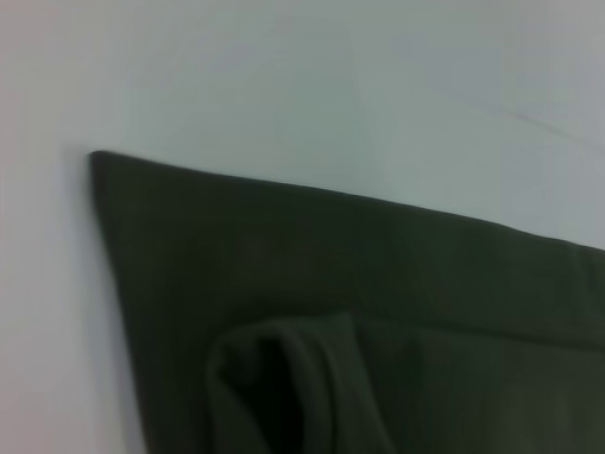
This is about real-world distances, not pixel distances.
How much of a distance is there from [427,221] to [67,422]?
0.573 feet

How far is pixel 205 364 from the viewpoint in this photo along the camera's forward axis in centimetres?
21.8

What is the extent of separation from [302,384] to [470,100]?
0.692ft

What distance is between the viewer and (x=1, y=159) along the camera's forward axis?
21.3cm

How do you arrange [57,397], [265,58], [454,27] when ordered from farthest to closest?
1. [454,27]
2. [265,58]
3. [57,397]

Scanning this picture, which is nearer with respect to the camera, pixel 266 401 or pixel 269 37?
pixel 266 401

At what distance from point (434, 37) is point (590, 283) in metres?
0.148

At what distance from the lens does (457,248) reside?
0.314 meters

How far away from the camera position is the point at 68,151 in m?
0.228

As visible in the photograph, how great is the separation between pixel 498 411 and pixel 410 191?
0.316ft

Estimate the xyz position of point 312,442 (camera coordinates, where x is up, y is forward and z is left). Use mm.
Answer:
(-66, 222, -3)

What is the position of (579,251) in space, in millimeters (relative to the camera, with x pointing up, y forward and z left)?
(-12, 368, -136)

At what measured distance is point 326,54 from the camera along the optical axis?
0.328m

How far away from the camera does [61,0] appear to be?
10.00 inches

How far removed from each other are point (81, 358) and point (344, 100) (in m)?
0.170

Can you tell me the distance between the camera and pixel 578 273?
358 millimetres

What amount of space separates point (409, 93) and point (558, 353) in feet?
0.446

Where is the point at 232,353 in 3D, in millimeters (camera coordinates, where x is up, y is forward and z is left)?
(-39, 221, 22)

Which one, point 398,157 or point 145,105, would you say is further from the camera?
point 398,157

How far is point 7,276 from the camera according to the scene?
19.9 centimetres

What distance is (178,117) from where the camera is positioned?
26.0 centimetres

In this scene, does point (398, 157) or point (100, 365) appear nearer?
point (100, 365)

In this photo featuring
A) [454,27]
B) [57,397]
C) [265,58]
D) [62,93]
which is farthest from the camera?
[454,27]
